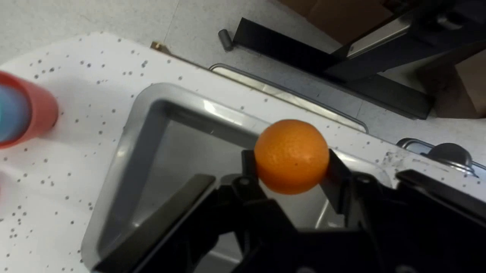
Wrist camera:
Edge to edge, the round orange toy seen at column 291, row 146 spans 4.0 cm.
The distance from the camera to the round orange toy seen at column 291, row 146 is 14.8 cm.
